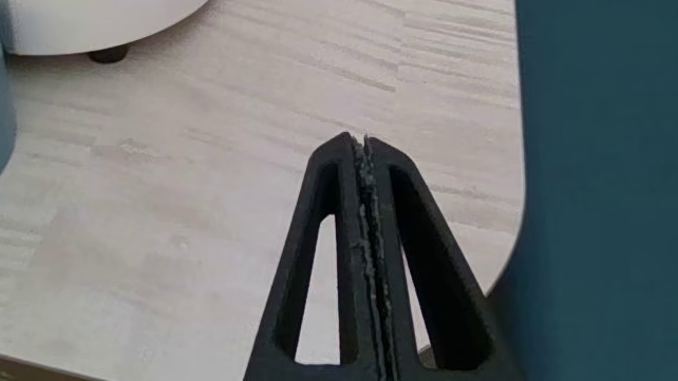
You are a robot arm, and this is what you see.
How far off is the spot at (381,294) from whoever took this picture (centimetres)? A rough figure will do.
9 centimetres.
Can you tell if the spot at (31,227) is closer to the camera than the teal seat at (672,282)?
Yes.
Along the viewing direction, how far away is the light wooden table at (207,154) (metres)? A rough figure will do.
0.30 metres.
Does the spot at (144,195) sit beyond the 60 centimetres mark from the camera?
No.
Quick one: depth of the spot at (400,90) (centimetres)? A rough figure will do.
35 centimetres.
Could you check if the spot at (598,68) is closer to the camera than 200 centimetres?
Yes.
